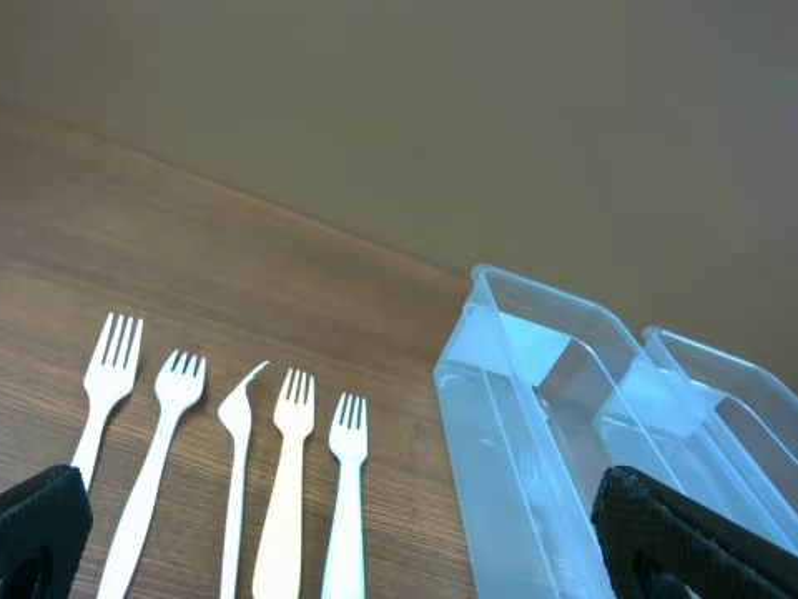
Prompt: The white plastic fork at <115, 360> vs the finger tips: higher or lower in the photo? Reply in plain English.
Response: In the photo, the white plastic fork at <115, 360> appears higher than the finger tips.

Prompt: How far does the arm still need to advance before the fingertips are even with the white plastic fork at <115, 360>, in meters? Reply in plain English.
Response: Looking down the gripper's axis, the fingertips are behind the white plastic fork at <115, 360> by 0.212 meters.

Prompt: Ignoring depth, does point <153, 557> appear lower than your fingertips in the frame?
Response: Yes.

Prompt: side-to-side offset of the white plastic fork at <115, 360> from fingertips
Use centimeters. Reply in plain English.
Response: The lateral shift required before the jaws line up with the white plastic fork at <115, 360> is 14.4 centimeters left.

